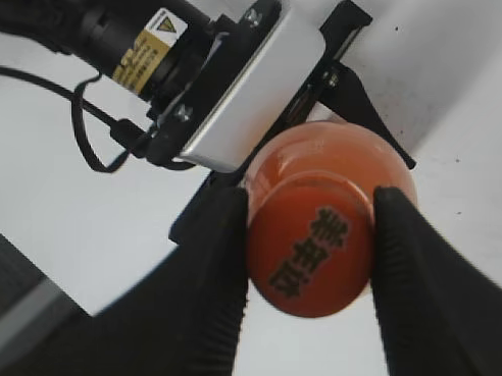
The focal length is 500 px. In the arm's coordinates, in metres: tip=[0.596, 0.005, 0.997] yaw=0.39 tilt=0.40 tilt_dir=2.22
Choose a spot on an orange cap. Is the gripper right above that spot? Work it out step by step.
Orange cap: pixel (312, 251)
Going straight down, the gripper lands at: (312, 225)
Gap right in the image ≈ 0.001 m
Gap up in the image ≈ -0.002 m
Image right, in the arm's axes = (cos(yaw), sin(yaw)) = (cos(0.39), sin(0.39)) = (0.925, 0.380)
Image up, in the arm's axes = (-sin(yaw), cos(yaw)) = (-0.380, 0.925)
Move = gap right * image right + gap up * image up = 0.001 * (0.925, 0.380) + (-0.002) * (-0.380, 0.925) = (0.002, -0.001) m
New position = tip + move = (0.596, 0.005) + (0.002, -0.001) = (0.598, 0.004) m
Length of the move = sqrt(0.002^2 + (-0.001)^2) = 0.002 m
Lined up (within 0.02 m)? 0.002 < 0.02, so yes
